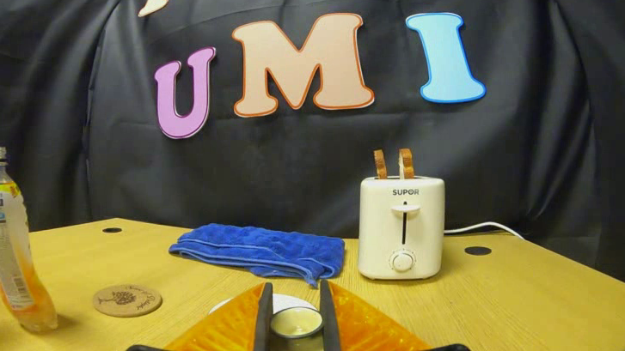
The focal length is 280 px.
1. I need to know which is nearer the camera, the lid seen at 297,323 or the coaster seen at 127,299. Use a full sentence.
Of the lid seen at 297,323 and the coaster seen at 127,299, the camera is closer to the lid.
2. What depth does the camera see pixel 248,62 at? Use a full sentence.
The estimated depth of pixel 248,62 from the camera is 77.8 cm.
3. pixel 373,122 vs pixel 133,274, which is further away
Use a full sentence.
When pixel 373,122 and pixel 133,274 are compared by camera distance, the farther is pixel 373,122.
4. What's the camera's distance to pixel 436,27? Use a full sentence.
The estimated depth of pixel 436,27 from the camera is 67.7 cm.
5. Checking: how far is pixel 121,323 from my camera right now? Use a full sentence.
The camera is separated from pixel 121,323 by 22.1 cm.
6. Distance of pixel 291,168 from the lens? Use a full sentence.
From the viewpoint of this photo, pixel 291,168 is 79.5 cm away.
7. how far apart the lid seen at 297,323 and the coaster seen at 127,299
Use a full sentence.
Taking depth into account, the lid seen at 297,323 and the coaster seen at 127,299 are 30.5 cm apart.
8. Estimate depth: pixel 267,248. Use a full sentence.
The depth of pixel 267,248 is 50.1 cm.
